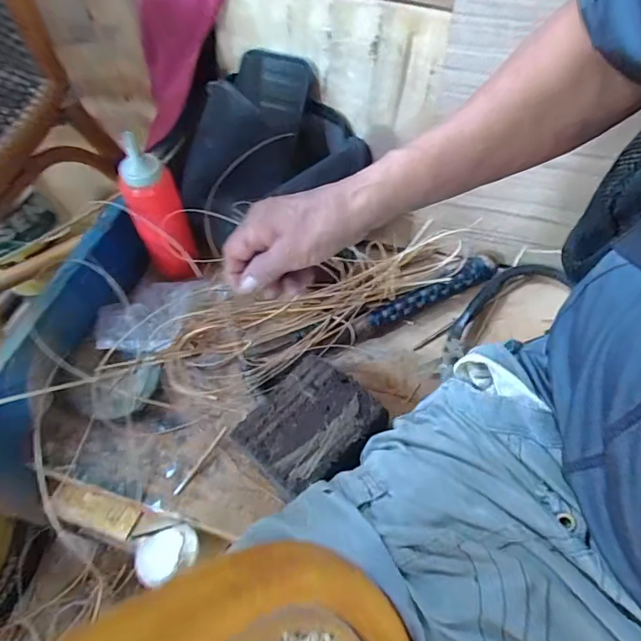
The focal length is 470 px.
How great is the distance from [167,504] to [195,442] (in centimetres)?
5.9

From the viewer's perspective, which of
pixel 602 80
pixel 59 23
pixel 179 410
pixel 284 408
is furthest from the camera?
pixel 59 23

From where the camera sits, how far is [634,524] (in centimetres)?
22.4

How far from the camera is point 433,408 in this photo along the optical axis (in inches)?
14.33

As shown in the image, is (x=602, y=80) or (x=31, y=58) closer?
(x=602, y=80)

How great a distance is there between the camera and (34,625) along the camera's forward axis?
1.992 ft

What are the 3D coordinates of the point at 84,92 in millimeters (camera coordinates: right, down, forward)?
(-377, -363, 745)

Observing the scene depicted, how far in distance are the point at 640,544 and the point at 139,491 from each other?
0.376 meters

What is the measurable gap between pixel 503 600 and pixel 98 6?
814 mm

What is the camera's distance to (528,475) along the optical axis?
29.1 cm

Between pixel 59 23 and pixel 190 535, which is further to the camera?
pixel 59 23

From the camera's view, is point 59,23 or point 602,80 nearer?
point 602,80

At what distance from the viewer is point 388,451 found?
34.4 centimetres

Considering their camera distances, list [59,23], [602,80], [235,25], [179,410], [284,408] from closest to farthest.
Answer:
[602,80] → [284,408] → [179,410] → [235,25] → [59,23]

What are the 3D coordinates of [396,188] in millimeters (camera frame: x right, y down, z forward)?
(55, -95, 336)

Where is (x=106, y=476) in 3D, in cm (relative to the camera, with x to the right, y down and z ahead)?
(-19.7, 14.4, 43.0)

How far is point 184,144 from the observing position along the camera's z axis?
52.6 cm

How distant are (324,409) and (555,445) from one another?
0.609ft

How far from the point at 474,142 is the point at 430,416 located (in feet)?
0.664

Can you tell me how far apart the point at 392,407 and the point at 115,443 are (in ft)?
0.883

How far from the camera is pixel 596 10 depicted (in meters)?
0.269

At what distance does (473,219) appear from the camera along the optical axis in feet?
1.751

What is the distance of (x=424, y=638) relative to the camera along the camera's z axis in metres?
0.279
